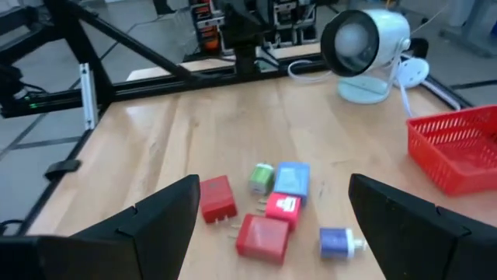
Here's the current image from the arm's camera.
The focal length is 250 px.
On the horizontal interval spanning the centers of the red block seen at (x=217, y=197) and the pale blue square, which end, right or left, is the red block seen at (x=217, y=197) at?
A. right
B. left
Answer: B
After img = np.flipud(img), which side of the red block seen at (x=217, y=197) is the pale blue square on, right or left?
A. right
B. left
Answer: A
